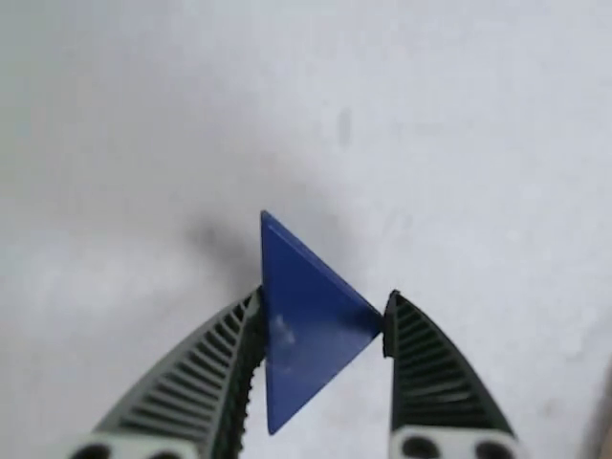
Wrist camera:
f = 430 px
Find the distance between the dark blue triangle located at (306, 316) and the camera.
0.112 m

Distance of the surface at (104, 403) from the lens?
0.141 m

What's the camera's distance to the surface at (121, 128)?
0.121 m

